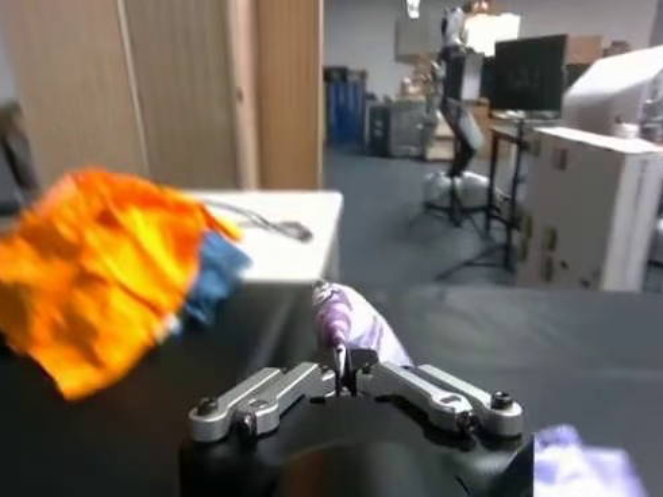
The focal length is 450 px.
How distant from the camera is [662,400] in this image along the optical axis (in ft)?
1.573

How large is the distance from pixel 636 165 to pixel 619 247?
0.228 meters

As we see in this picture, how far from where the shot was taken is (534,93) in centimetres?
208.8

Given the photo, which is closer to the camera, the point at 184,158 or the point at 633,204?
the point at 633,204

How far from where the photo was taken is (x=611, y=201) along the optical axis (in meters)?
1.239

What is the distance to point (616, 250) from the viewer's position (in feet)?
4.116

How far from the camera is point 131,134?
1.849m

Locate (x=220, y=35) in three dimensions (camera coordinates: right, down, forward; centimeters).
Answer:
(-42.1, -80.4, 166.5)

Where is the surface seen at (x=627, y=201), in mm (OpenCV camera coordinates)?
(805, -127, 1213)

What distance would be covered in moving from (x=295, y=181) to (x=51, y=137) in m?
1.071

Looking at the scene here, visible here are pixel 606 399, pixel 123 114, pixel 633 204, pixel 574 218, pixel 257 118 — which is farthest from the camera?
pixel 257 118

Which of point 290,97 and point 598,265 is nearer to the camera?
point 598,265

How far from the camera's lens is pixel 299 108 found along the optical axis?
2030 millimetres

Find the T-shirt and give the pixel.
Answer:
[346,323]

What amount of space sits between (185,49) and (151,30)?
15.2cm

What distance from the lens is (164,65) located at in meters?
1.747

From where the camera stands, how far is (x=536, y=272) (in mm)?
1959

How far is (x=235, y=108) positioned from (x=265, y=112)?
0.404 m
